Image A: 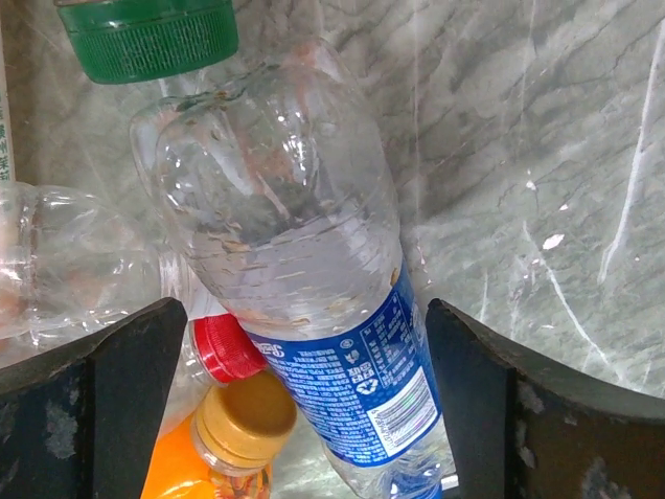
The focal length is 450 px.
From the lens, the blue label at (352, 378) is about 14 cm away.
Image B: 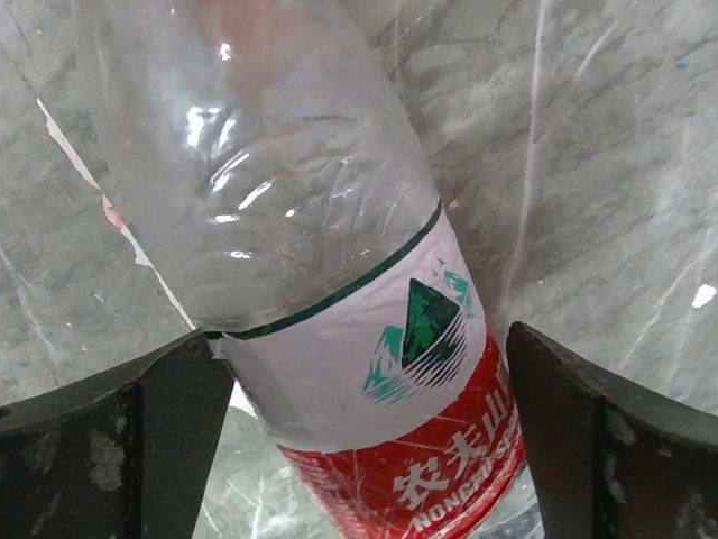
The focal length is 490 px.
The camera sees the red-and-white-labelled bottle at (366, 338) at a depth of 10 cm.
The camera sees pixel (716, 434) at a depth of 6 cm.
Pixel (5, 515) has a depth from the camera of 6 cm.
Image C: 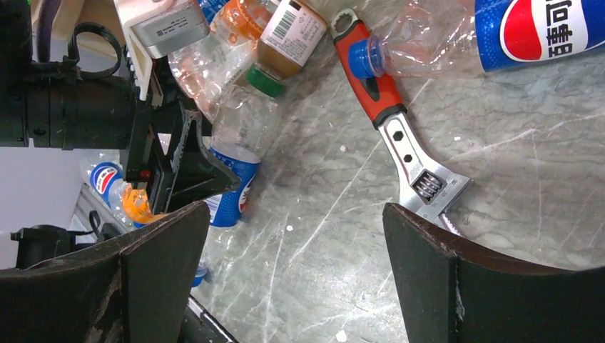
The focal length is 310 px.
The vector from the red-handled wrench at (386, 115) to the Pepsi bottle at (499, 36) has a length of 9 cm.
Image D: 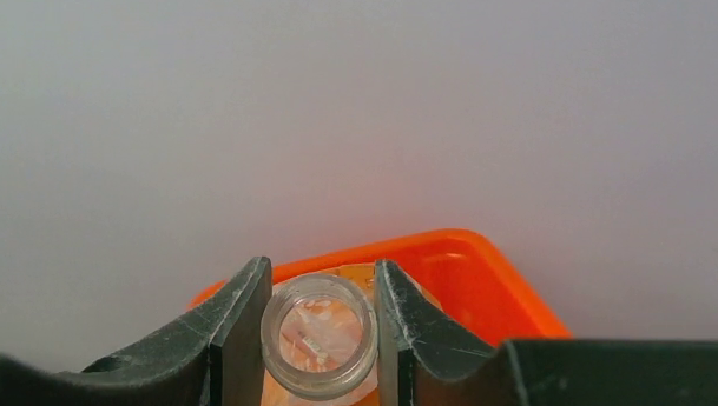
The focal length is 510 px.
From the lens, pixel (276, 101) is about 53 cm away.
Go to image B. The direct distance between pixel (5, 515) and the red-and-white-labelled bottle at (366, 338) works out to 6 cm.
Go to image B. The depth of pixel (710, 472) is 5 cm.
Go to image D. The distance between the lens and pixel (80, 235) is 60 cm.
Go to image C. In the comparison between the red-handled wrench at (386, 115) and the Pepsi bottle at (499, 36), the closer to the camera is the Pepsi bottle.
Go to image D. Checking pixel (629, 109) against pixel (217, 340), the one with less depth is pixel (217, 340).
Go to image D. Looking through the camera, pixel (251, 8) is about 49 cm away.
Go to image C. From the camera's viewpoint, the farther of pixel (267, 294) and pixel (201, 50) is pixel (201, 50).
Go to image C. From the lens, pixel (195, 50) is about 38 cm away.
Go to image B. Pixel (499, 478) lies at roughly 13 cm from the camera.
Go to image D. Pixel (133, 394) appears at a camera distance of 5 cm.
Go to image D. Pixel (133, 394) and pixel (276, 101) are 50 cm apart.
